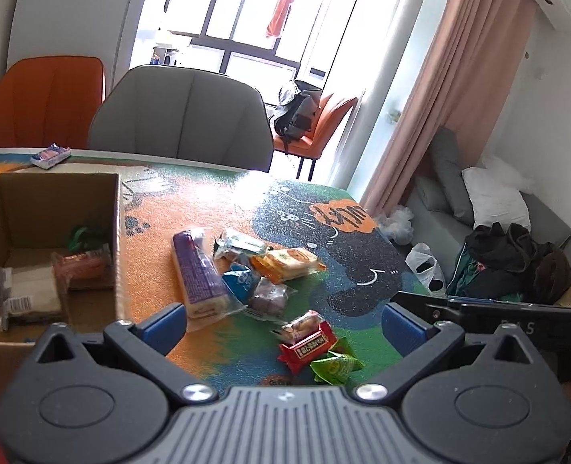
Is a green wrapper visible? (Y/N) Answer: Y.
Find a small purple packet and give the pixel. (Use unknown if it's out of view.) Answer: [268, 297]
Figure out whether the spot at [91, 225] or the spot at [175, 161] is nearer the camera. Answer: The spot at [91, 225].
Along the viewing direction, how far away is the red bar? (Use unknown if it's out of view.) Answer: 0.280 metres.
In this picture, how far from the camera is the table at pixel [368, 255]? (Use unknown if it's out of view.) Answer: 0.492 metres.
